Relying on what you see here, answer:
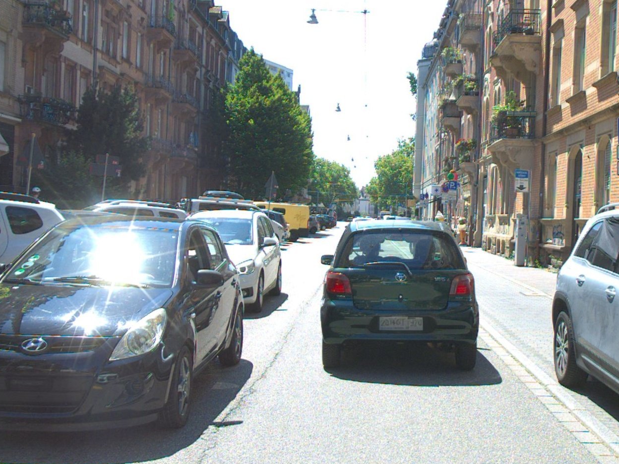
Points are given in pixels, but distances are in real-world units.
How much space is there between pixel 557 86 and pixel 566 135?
2.84 metres

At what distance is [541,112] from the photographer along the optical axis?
89.2ft

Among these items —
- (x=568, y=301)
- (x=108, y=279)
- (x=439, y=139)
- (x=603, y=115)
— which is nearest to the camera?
(x=108, y=279)

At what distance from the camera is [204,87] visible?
219 ft

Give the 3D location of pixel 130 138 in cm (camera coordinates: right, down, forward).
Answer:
(-753, -375, 3419)

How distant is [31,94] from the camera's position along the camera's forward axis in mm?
33739

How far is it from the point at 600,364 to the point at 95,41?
38147 mm

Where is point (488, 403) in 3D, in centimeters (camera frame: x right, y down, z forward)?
(153, 140, 678)

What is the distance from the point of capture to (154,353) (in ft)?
19.3

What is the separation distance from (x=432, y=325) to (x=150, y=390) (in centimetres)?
298

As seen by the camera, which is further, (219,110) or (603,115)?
(219,110)

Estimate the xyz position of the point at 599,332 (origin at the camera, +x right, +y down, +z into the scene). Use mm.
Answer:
(2431, 806, 6580)

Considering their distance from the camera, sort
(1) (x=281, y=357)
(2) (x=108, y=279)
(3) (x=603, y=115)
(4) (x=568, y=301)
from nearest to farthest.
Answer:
(2) (x=108, y=279)
(4) (x=568, y=301)
(1) (x=281, y=357)
(3) (x=603, y=115)

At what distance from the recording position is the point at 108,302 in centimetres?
572

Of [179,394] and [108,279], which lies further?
[108,279]

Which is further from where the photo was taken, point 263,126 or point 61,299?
point 263,126

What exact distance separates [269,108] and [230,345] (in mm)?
54296

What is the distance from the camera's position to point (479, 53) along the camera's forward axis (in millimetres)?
45412

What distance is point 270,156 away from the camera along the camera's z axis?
208 feet

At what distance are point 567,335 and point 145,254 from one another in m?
4.52

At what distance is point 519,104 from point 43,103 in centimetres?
1857

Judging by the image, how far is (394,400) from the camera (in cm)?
700

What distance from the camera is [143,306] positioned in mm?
5978
